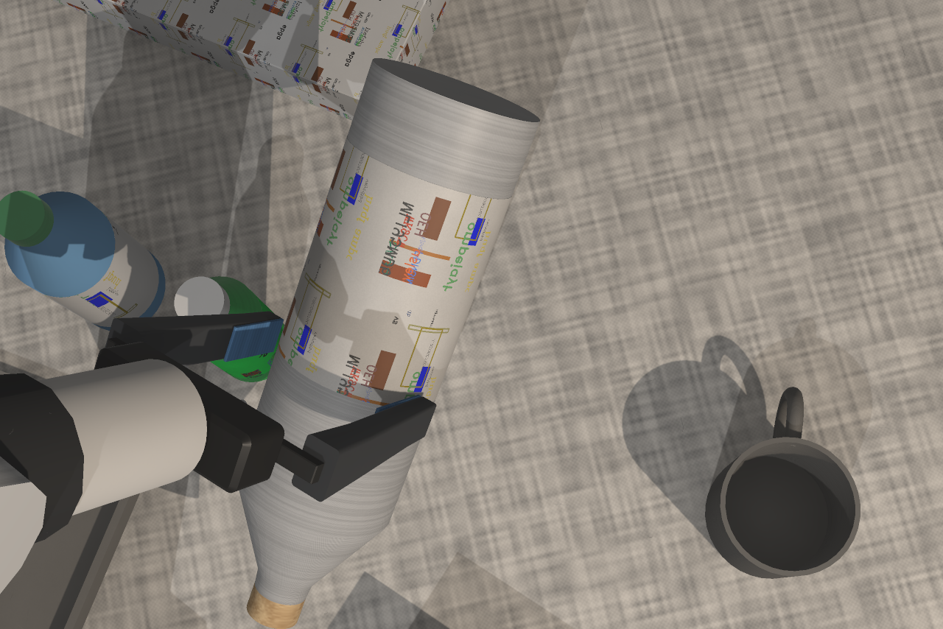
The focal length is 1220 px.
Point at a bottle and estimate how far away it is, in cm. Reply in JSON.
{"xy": [79, 257], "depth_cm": 73.3}
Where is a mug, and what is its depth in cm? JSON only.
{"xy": [784, 503], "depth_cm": 78.8}
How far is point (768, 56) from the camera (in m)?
0.864
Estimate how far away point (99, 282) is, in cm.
75.9
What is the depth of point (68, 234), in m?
0.723
